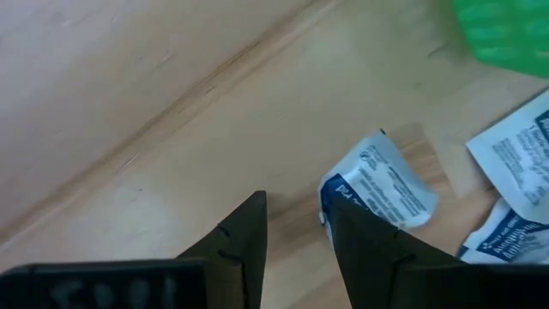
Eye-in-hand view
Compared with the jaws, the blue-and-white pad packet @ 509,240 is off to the right.
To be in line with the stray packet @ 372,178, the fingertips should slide one inch to the right.
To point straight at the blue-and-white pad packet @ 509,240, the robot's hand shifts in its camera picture down.
